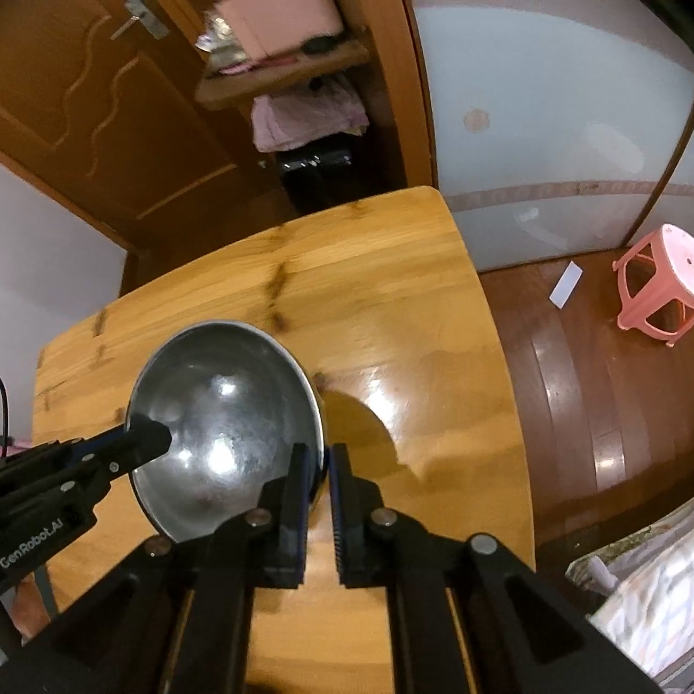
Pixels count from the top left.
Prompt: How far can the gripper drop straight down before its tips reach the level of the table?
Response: 11 centimeters

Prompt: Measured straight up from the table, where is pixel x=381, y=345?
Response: 0 centimeters

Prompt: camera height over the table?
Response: 23 centimeters

